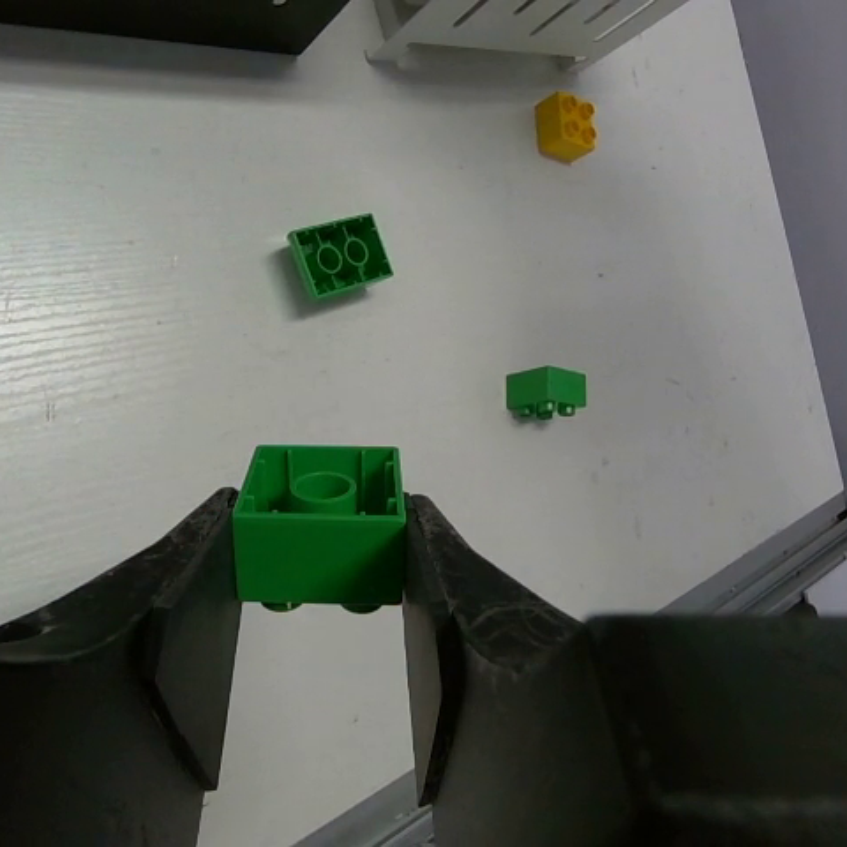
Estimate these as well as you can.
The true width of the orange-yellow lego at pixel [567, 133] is 0.037 meters.
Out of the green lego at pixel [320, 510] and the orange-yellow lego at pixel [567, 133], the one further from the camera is the orange-yellow lego.
